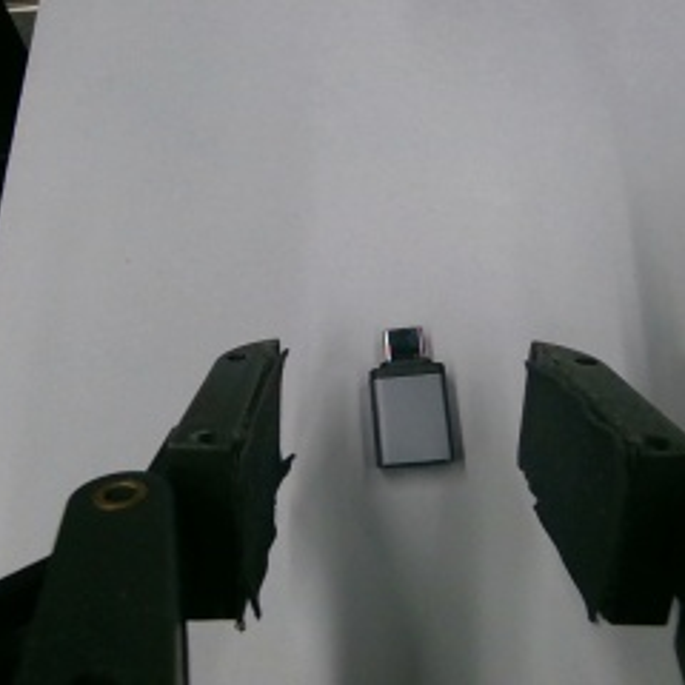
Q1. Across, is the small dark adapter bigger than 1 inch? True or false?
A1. false

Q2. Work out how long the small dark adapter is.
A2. about 1.0 inches

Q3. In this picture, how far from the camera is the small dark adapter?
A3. about 4.5 inches

